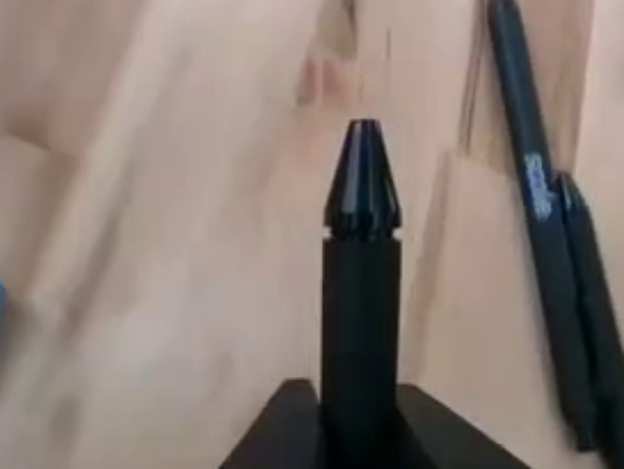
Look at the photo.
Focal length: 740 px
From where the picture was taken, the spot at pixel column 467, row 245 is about 20.1 cm away.
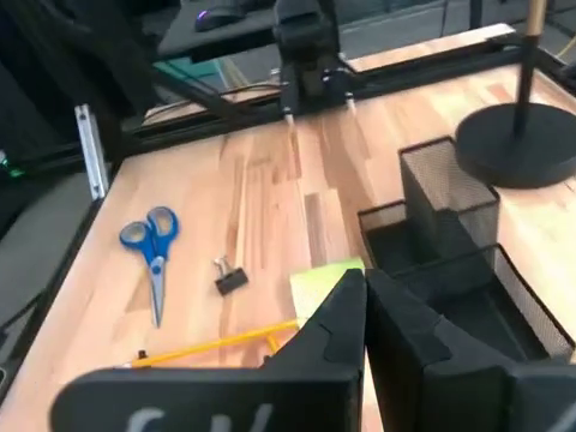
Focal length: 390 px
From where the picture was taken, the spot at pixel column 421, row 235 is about 36.8 cm away.
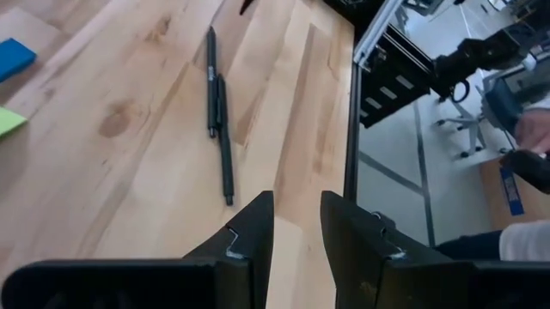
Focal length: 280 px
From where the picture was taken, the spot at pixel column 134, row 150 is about 22.8 cm away.
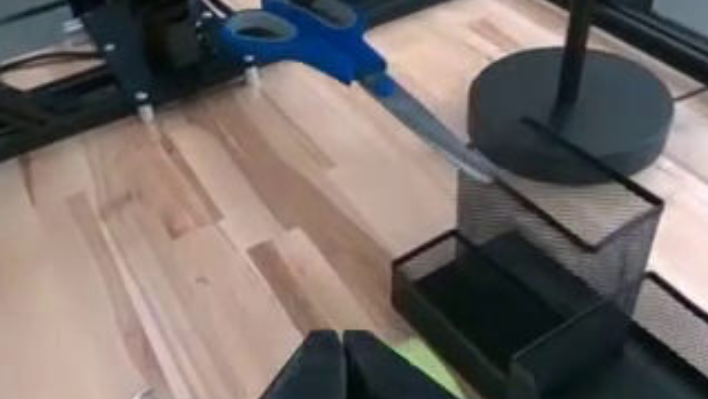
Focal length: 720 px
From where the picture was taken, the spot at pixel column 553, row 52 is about 63.9 cm away.
